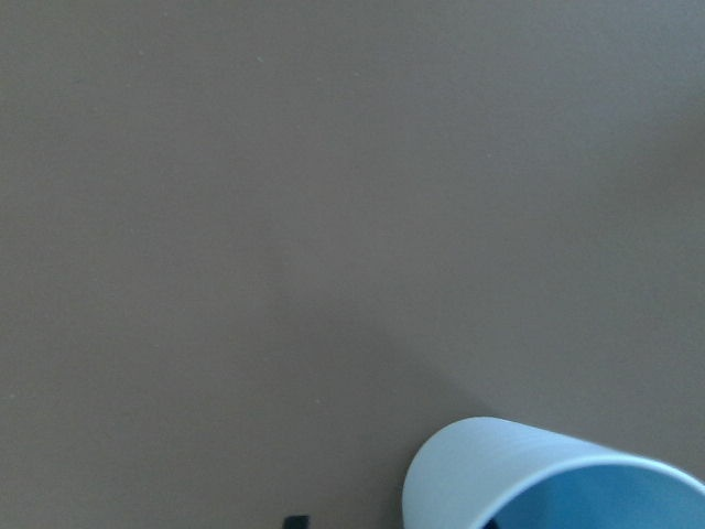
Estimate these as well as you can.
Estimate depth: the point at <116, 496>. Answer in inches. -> 7.2 inches
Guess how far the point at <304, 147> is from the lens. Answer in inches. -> 7.8 inches
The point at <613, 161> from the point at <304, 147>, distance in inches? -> 5.0 inches
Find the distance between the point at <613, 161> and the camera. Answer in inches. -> 8.4 inches
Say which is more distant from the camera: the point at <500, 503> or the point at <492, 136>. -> the point at <492, 136>
